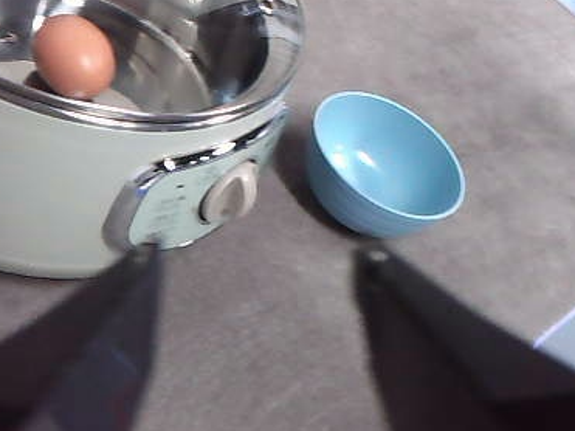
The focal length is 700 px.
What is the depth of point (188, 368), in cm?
37.8
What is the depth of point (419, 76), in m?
0.691
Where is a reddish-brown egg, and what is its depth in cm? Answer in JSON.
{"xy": [75, 55], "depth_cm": 39.0}
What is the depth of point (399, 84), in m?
0.667
